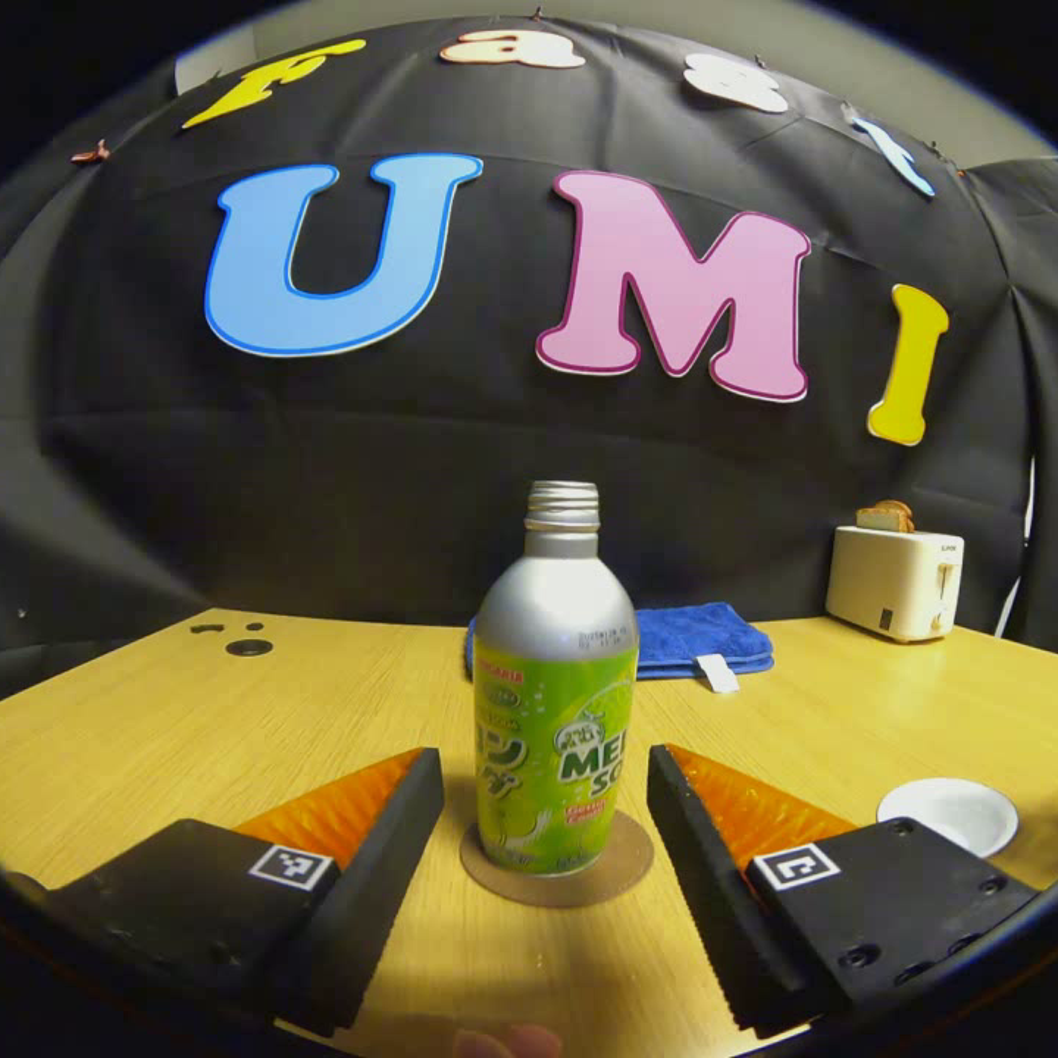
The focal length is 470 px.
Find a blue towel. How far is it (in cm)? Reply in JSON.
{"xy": [686, 634], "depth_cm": 47.6}
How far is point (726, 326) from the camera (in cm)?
45.4
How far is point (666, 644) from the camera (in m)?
0.453
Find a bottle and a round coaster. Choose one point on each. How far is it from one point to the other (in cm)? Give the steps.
Bottle: at (556, 622), depth ≈ 13.8 cm
Round coaster: at (588, 886), depth ≈ 15.0 cm
Offset across the image ≈ 14.3 cm
Depth offset = 15.0 - 13.8 = 1.2 cm
Straight-line distance = sqrt(offset across the image^2 + depth offset^2) = sqrt(14.3^2 + 1.2^2) = 14.4 cm
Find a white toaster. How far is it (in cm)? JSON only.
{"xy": [895, 570], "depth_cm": 48.6}
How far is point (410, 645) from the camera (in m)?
0.471
